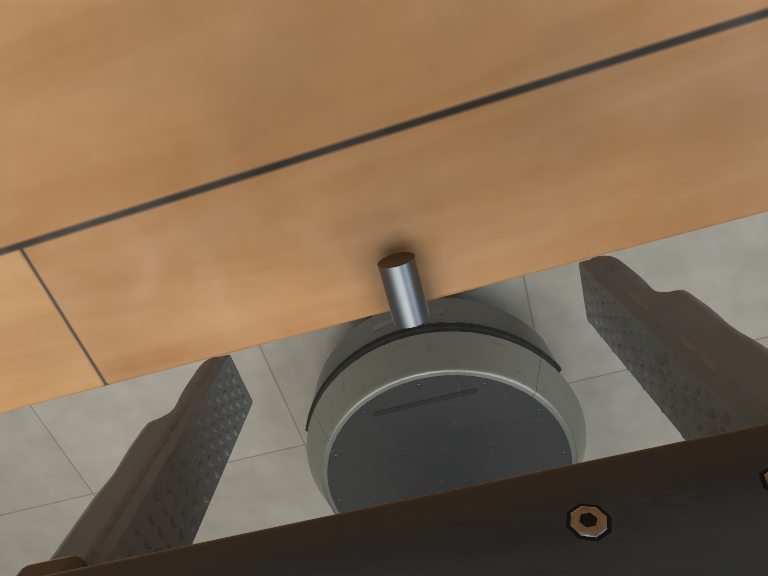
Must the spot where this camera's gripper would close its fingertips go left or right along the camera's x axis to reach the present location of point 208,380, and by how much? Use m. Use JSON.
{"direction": "left", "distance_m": 0.058}

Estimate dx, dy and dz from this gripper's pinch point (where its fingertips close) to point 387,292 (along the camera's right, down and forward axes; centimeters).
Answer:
(-0.5, -1.3, 4.8)

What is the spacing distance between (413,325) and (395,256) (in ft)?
0.098

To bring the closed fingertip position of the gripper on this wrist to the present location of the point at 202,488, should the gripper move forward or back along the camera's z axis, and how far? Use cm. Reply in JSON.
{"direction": "back", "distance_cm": 3.1}

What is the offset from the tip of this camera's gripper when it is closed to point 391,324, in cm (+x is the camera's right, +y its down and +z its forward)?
(0.8, 5.4, 76.4)

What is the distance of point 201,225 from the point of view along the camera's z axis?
0.202 meters

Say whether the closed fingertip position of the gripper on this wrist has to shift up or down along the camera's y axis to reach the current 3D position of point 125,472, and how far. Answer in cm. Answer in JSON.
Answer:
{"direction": "down", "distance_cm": 2.7}

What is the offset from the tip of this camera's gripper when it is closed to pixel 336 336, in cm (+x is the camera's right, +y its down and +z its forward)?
(-11.3, 9.3, 92.7)

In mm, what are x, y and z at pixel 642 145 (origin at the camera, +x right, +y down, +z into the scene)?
(100, -55, 187)

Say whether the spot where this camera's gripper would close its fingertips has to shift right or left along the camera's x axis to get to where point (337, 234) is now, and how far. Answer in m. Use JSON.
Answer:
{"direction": "left", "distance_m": 0.026}

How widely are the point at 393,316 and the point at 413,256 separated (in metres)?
0.027

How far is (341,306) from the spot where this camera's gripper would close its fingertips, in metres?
0.070

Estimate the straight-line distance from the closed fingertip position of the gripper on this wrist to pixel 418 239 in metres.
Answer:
0.063

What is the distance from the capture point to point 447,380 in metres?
0.819

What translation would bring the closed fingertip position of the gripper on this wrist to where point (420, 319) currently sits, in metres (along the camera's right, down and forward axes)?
(0.009, -0.002, 0.050)

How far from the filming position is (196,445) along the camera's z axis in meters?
0.124

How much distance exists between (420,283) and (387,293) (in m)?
0.014

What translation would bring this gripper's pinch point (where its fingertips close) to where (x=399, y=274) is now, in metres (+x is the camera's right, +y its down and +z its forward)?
(0.000, -0.021, 0.041)

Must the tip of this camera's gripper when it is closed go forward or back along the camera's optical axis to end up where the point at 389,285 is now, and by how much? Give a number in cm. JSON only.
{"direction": "forward", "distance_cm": 4.4}

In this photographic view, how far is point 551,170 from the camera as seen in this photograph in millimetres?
191
